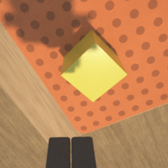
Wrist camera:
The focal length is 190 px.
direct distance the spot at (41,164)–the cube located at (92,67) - 125 centimetres
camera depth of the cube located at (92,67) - 19 centimetres
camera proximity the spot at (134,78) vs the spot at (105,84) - the spot at (105,84)
